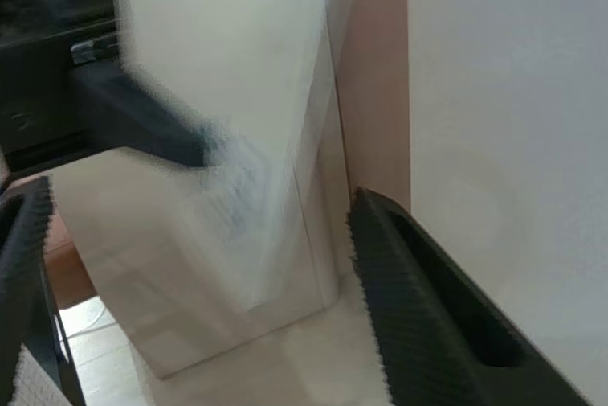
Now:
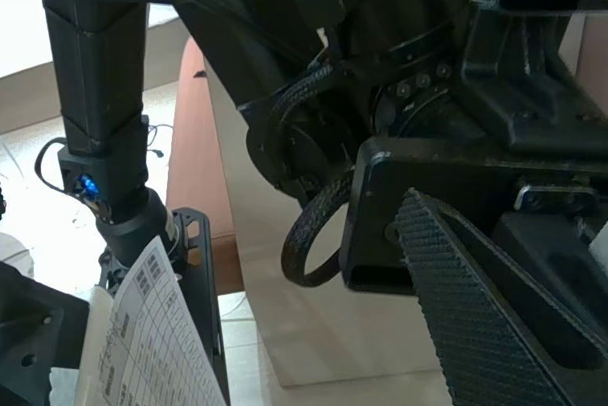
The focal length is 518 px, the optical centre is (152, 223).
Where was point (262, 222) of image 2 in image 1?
[96, 223]
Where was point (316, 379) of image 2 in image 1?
[189, 362]
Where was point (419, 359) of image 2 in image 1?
[274, 319]
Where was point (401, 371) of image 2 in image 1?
[260, 334]
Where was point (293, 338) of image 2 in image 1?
[157, 329]
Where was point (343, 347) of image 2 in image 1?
[204, 325]
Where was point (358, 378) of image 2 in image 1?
[225, 350]
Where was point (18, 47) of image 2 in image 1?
out of view
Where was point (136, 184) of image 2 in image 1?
out of view
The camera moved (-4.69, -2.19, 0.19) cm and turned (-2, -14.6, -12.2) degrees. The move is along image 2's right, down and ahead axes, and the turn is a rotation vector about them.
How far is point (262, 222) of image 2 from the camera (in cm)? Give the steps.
Match in image 1: (96, 223)
Lens distortion: small
With the camera's turn undone = (96, 223) rotated by (2, 14.6, 12.2) degrees = (231, 207)
Parallax in x = 231 - 262 = -31 px
Pixels from centre = 231 - 152 = 79 px
Depth = (focal length · move right - pixels from centre · move ahead) / parallax = (518 · (-4.69) - 79 · 0.19) / (-31) = (-2429.42 - 15.01) / (-31) = -2444.43 / (-31) = 78.9 cm
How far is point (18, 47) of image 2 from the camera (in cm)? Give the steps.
Match in image 1: out of view, so can't triangulate
Depth by eye ≈ 211.8 cm
